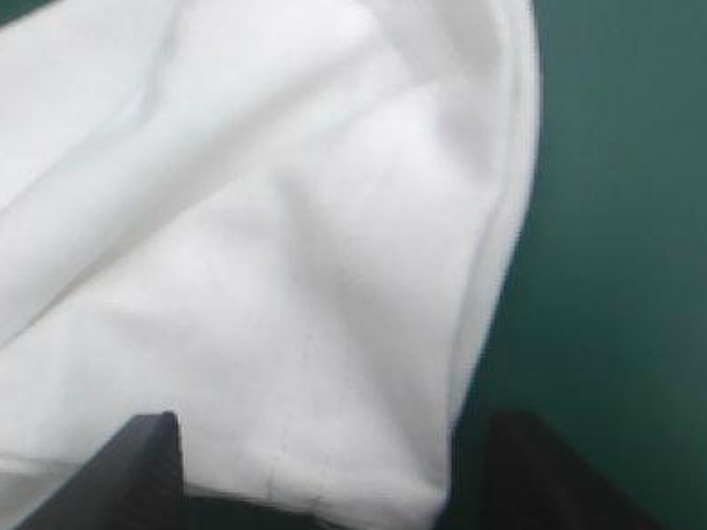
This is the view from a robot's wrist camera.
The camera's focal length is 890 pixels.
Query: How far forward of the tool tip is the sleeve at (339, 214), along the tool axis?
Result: 1.8 centimeters
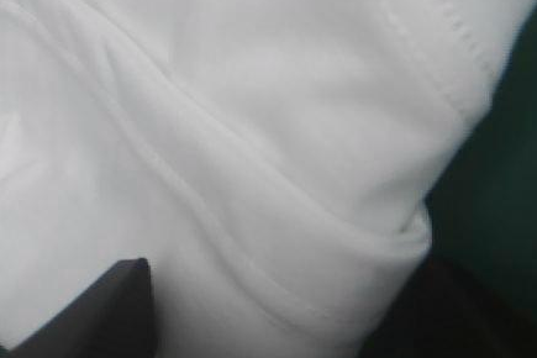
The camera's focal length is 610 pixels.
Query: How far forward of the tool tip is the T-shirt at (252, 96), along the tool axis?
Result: 0.6 centimeters
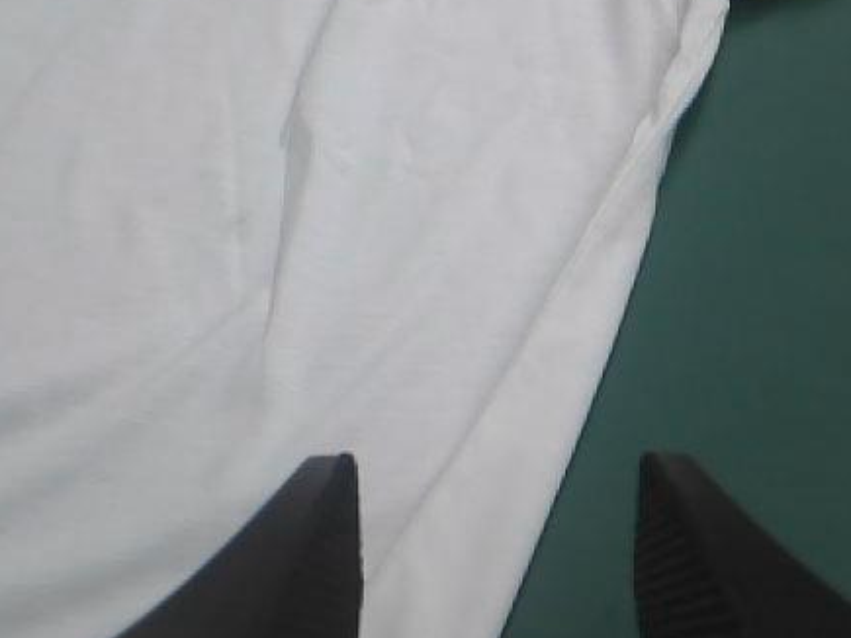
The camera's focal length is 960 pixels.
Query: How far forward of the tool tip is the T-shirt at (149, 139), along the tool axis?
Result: 24.3 centimeters
